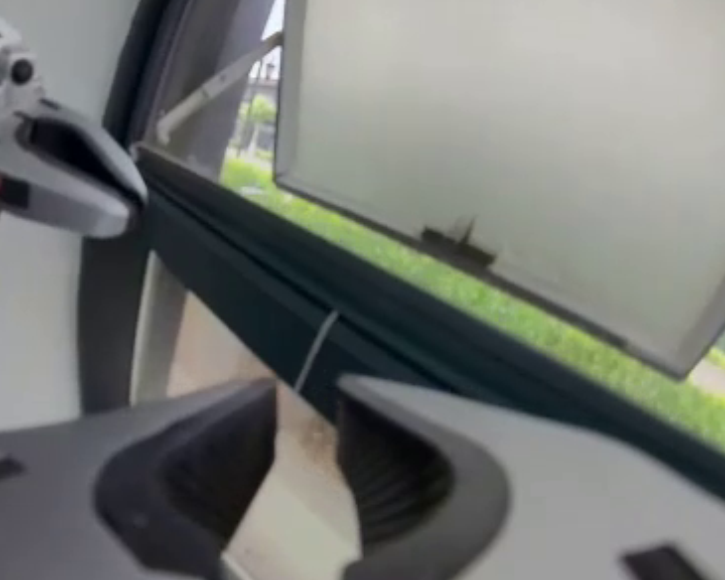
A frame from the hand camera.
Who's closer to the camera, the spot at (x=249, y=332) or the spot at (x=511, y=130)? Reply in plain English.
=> I'd say the spot at (x=249, y=332).
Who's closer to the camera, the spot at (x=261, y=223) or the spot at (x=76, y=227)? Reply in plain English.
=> I'd say the spot at (x=76, y=227).
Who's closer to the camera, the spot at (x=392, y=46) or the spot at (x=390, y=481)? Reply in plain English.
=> I'd say the spot at (x=390, y=481).
